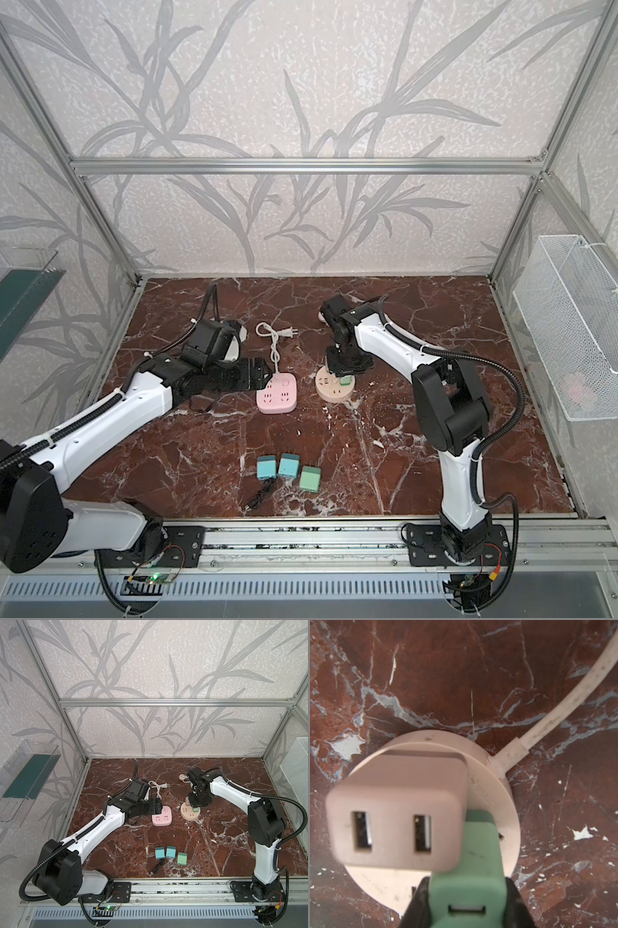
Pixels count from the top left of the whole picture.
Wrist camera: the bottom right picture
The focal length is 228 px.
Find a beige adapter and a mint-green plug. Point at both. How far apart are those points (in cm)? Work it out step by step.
Beige adapter: pixel (393, 823), depth ~ 6.5 cm
Mint-green plug: pixel (469, 862), depth ~ 7.8 cm
Difference across the image ~ 2.7 cm
Depth difference = 7.8 - 6.5 = 1.3 cm
Distance = sqrt(difference across the image**2 + depth difference**2) = sqrt(2.7**2 + 1.3**2) = 3.0 cm
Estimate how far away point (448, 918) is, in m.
0.074
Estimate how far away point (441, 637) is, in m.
0.121
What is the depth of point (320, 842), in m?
0.163
